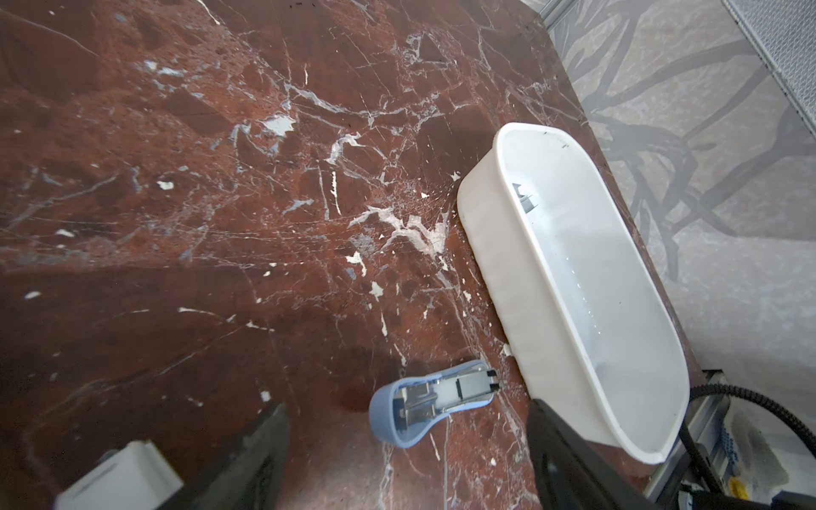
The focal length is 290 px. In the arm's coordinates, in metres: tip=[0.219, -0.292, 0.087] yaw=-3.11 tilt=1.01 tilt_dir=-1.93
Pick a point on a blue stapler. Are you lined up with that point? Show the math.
Blue stapler: at (434, 394)
Spot straight below the gripper: (328, 411)
Gap right in the picture ≈ 0.059 m
Gap up in the picture ≈ 0.008 m
Picture right, in the arm's axes = (cos(yaw), sin(yaw)) = (cos(-3.11), sin(-3.11)) = (-1.000, -0.032)
Picture up, in the arm's axes = (-sin(yaw), cos(yaw)) = (0.032, -1.000)
Move = gap right × picture right + gap up × picture up = 0.059 × (-1.000, -0.032) + 0.008 × (0.032, -1.000) = (-0.059, -0.010) m
Target = tip + move = (0.219, -0.292) + (-0.059, -0.010) = (0.160, -0.302) m
Distance to move = √((-0.059)² + (-0.010)²) = 0.060 m
Lined up (within 0.02 m)? 0.060 ≥ 0.02, so no
